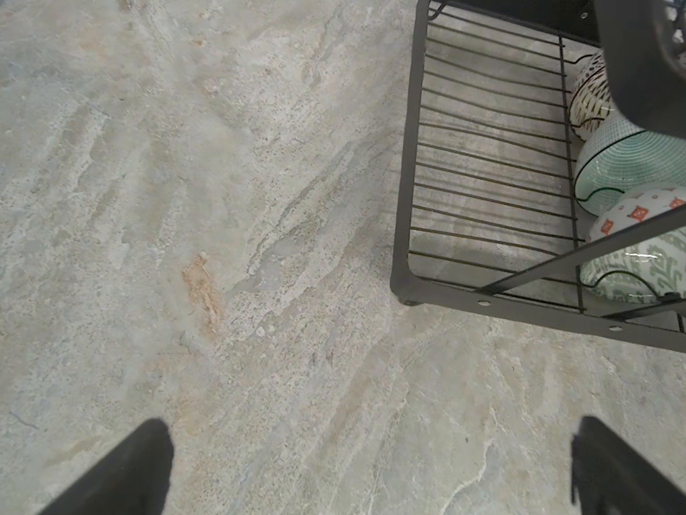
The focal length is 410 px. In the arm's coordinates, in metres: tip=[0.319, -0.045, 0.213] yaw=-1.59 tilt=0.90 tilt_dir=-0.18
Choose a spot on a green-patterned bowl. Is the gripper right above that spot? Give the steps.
Green-patterned bowl: pixel (630, 158)
Going straight down, the gripper lands at: (308, 413)
Error right in the image ≈ 0.251 m
Error up in the image ≈ 0.175 m
Image right, in the arm's axes = (cos(yaw), sin(yaw)) = (cos(-1.59), sin(-1.59)) = (-0.019, -1.000)
Image up, in the arm's axes = (-sin(yaw), cos(yaw)) = (1.000, -0.019)
Move = error right × image right + error up × image up = 0.251 × (-0.019, -1.000) + 0.175 × (1.000, -0.019) = (0.170, -0.254) m
Goal = tip + move = (0.319, -0.045) + (0.170, -0.254) = (0.489, -0.299) m
Length of the move = √(0.170² + (-0.254)²) = 0.306 m
Lined up (within 0.02 m)? 0.306 ≥ 0.02, so no
